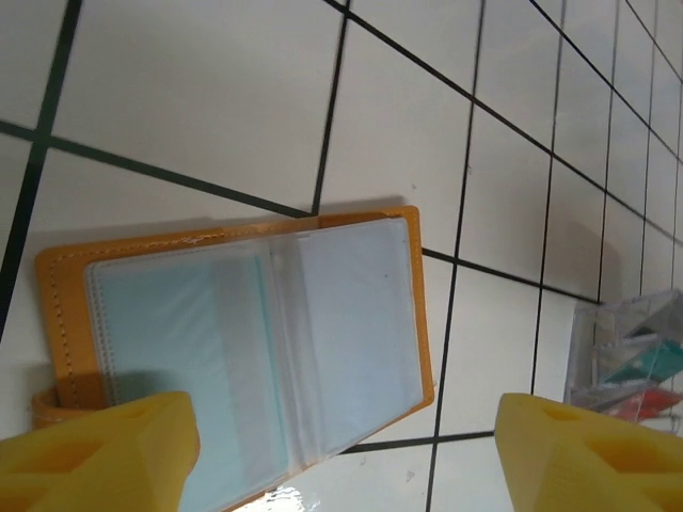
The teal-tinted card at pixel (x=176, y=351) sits 0.141m from the camera.
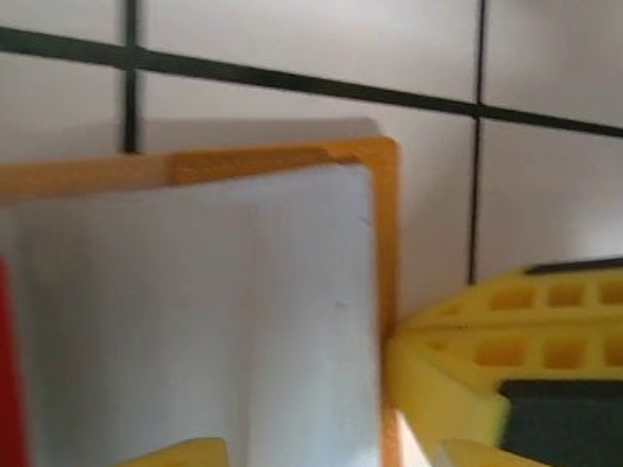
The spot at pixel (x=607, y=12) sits 0.217m from the camera.
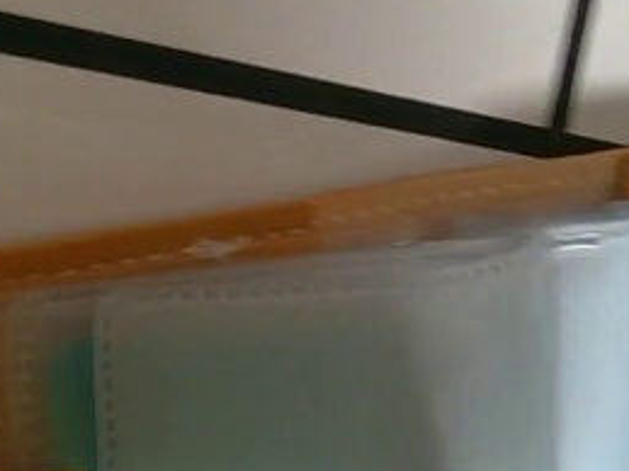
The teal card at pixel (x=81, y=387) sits 0.092m from the camera.
